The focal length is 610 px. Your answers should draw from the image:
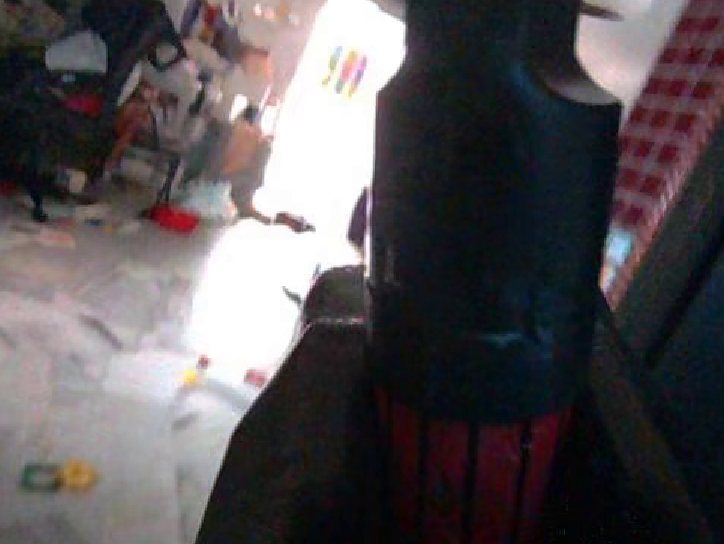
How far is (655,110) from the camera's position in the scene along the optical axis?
82.6 centimetres

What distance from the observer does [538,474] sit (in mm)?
61

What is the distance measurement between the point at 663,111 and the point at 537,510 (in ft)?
2.93

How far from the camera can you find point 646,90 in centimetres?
83.7

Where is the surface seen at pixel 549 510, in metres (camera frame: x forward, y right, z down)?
(0.064, 0.020, 0.025)

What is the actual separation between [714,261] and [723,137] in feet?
0.55

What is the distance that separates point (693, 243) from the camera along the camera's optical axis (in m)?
0.79

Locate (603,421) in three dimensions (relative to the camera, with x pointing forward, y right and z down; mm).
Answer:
(59, 24, 15)

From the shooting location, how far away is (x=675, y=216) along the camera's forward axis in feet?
2.61

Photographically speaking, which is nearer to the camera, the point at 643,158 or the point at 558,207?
the point at 558,207

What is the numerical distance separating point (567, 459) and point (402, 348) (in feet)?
0.07

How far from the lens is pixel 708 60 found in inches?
31.21

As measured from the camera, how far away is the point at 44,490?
1.14 meters

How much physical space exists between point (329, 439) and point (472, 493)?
0.02 m

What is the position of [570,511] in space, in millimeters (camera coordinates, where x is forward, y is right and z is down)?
(60, 21, 24)

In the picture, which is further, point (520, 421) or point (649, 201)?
point (649, 201)

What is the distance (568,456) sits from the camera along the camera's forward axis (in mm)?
61

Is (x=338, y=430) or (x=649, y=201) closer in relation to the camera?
(x=338, y=430)

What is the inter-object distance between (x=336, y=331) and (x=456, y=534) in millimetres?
25

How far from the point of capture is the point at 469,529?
63 mm
